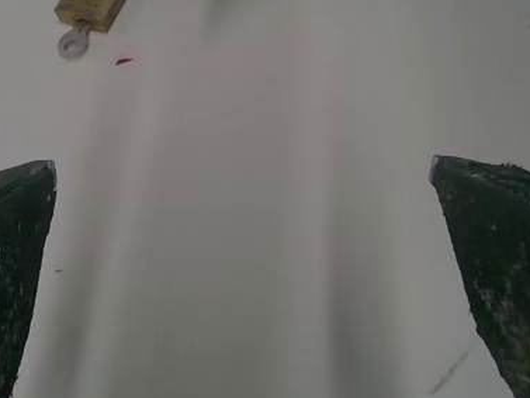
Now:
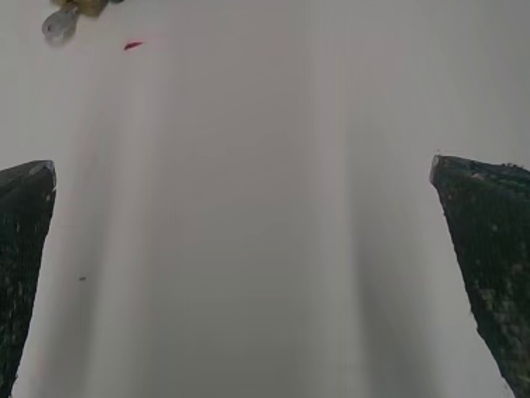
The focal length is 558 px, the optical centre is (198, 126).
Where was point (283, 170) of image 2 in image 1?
[266, 186]
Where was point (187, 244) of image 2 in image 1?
[176, 249]
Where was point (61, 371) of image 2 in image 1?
[56, 363]
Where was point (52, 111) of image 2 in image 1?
[52, 120]
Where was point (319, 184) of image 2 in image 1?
[298, 200]
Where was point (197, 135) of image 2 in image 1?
[188, 150]
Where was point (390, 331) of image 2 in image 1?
[356, 333]
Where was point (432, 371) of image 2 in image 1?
[392, 370]
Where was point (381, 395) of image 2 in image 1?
[347, 390]
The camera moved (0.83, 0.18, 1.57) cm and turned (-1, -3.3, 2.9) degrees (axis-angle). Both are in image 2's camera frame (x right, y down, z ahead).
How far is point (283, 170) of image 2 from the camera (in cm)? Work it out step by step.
In image 1: (266, 186)
Lens distortion: small
With the camera's turn undone = (266, 186) rotated by (1, 3.3, -2.9) degrees = (301, 172)
Disparity in x = 301 − 283 = 18 px
Pixels from centre = 301 − 198 = 103 px
Depth = (focal length × move right − pixels from centre × move ahead) ÷ disparity = (558 × 0.83 − 103 × 1.57) ÷ 18 = (463.14 − 161.71) ÷ 18 = 301.43 ÷ 18 = 16.7 cm
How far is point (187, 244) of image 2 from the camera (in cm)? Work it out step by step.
In image 1: (176, 249)
Lens distortion: small
With the camera's turn undone = (176, 249) rotated by (1, 3.3, -2.9) degrees = (214, 239)
Disparity in x = 214 − 187 = 27 px
Pixels from centre = 214 − 198 = 16 px
Depth = (focal length × move right − pixels from centre × move ahead) ÷ disparity = (558 × 0.83 − 16 × 1.57) ÷ 27 = (463.14 − 25.12) ÷ 27 = 438.02 ÷ 27 = 16.2 cm
